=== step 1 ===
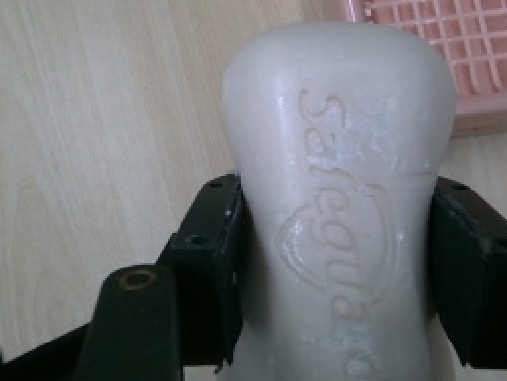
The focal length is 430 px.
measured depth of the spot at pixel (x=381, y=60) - 2.7 inches
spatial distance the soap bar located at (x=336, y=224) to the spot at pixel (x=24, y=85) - 6.9 inches
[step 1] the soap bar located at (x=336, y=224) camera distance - 2.7 inches
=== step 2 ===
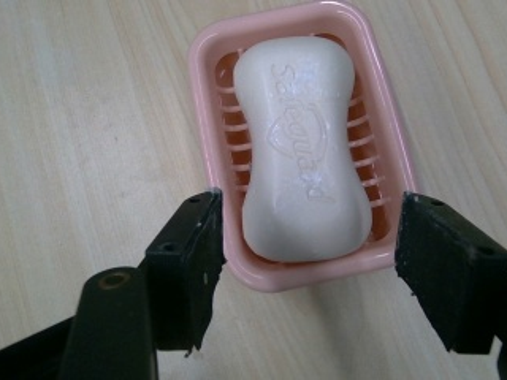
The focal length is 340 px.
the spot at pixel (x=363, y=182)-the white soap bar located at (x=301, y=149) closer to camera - The white soap bar located at (x=301, y=149)
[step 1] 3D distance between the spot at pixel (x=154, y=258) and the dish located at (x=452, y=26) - 6.1 inches
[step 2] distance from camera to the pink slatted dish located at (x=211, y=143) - 5.7 inches
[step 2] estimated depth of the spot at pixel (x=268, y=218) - 5.0 inches
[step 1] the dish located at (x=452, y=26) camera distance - 6.6 inches
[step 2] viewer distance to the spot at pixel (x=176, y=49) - 7.5 inches
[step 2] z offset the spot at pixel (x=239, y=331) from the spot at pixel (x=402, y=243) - 2.8 inches
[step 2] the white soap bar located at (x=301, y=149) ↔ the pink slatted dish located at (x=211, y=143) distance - 1.6 inches
